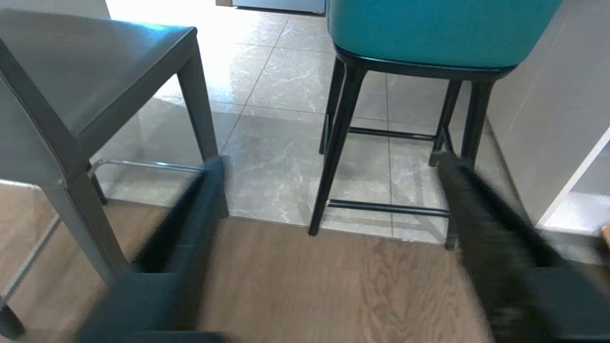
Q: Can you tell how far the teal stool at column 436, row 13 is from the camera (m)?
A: 0.566 m.
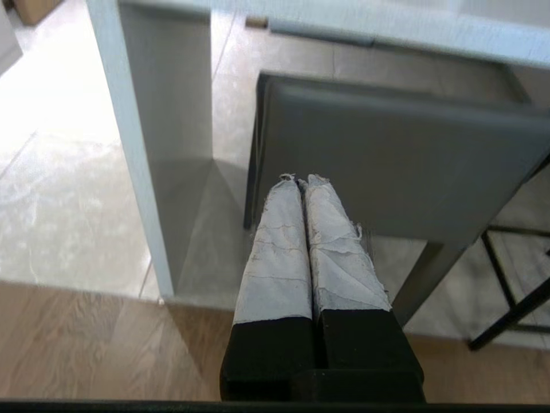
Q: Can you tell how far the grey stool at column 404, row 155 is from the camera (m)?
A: 0.479 m.
